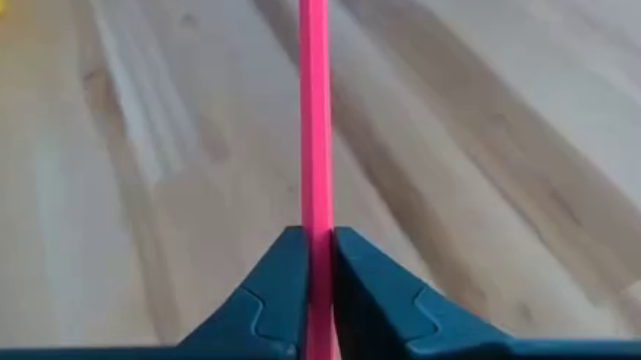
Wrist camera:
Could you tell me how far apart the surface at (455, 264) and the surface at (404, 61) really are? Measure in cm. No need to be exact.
11
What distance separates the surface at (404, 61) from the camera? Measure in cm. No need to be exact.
24
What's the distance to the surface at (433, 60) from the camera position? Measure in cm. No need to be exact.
24
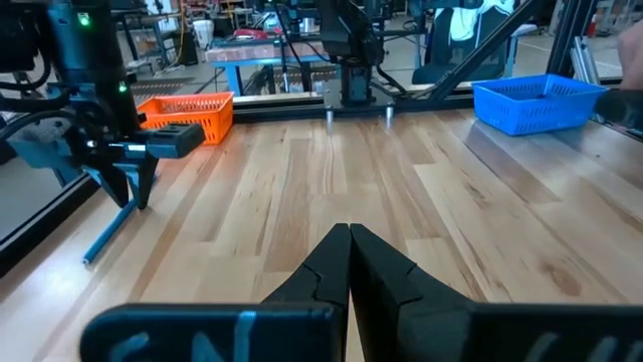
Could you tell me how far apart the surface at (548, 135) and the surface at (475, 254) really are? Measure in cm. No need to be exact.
31
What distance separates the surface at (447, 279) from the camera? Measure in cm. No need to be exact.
26
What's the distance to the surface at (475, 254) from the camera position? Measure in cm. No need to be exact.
28
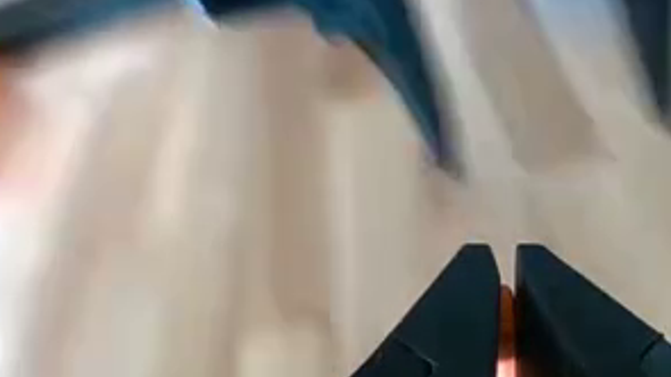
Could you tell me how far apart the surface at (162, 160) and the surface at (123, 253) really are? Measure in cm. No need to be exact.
7
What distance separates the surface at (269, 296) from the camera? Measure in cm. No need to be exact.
34
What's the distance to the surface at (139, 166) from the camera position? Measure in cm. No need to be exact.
45
